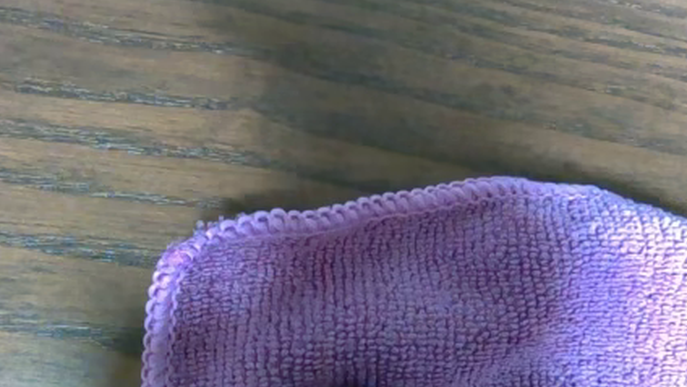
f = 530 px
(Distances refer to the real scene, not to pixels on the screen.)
Between point x=183, y=55 and point x=525, y=264, the distance is 3.2 inches.
Point x=183, y=55 is at a depth of 4.3 inches.
In this image, the depth of point x=217, y=39 is roughly 4.4 inches.
From where the picture was taken, point x=525, y=264 is about 4.1 inches away.
Point x=149, y=221 lies at roughly 4.0 inches from the camera.
Measured from the camera, point x=62, y=115 is 4.0 inches away.
